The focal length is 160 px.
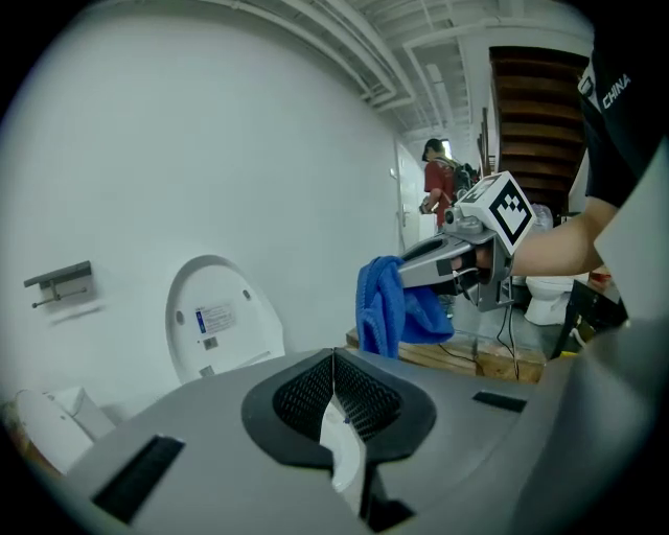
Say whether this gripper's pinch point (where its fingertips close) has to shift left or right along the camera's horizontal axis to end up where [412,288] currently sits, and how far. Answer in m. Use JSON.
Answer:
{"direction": "right", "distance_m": 0.091}

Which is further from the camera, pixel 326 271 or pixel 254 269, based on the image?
pixel 326 271

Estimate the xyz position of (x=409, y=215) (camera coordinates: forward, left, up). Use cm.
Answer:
(226.0, -117.2, 83.1)

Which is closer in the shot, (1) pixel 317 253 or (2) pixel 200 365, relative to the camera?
(2) pixel 200 365

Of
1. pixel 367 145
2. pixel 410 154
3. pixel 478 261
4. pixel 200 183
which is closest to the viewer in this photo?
pixel 478 261

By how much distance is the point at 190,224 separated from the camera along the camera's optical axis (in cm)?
48.7

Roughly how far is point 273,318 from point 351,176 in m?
1.204

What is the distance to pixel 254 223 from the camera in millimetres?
692

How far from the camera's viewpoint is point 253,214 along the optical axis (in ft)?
2.241

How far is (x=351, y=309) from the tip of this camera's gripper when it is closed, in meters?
1.290

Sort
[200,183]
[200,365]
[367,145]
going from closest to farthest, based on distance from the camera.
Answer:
[200,365] → [200,183] → [367,145]

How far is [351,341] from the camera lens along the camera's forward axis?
1.314 m

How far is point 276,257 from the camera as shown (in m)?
0.798

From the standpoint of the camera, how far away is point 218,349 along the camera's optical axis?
495mm

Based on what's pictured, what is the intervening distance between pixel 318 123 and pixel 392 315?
4.317ft

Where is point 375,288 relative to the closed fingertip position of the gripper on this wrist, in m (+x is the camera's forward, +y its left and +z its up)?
(0.060, -0.038, 0.031)

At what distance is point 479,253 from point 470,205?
5.8 centimetres

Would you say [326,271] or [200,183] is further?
[326,271]

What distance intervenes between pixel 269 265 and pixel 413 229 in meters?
2.457

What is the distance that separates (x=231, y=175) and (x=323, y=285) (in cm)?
83.1

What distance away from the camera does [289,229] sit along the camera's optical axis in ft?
2.746

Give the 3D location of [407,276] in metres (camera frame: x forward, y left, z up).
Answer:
(0.175, -0.086, -0.009)

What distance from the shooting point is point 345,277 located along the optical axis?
124.7 cm

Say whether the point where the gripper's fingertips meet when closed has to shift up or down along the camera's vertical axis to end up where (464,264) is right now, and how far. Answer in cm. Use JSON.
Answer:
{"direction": "up", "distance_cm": 5.8}

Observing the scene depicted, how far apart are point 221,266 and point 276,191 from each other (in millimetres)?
472

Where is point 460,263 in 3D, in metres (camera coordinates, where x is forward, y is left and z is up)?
(0.149, -0.141, 0.006)

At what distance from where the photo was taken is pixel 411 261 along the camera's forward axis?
0.178 metres
